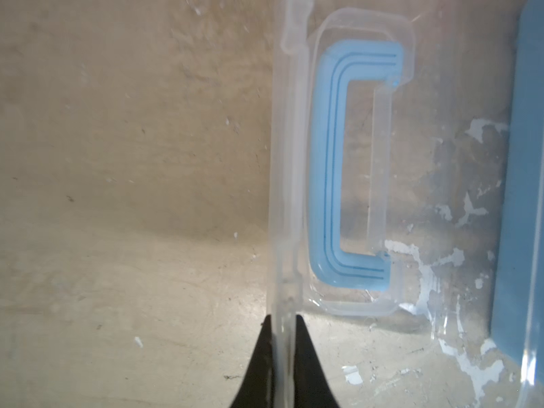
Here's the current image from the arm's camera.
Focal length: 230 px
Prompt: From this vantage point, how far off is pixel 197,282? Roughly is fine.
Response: 17 centimetres.

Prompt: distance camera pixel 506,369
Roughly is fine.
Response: 18 centimetres.

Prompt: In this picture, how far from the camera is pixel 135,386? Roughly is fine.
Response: 18 centimetres.

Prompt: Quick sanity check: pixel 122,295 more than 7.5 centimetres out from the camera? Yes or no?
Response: Yes.

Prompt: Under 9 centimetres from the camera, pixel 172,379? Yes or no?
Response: No.

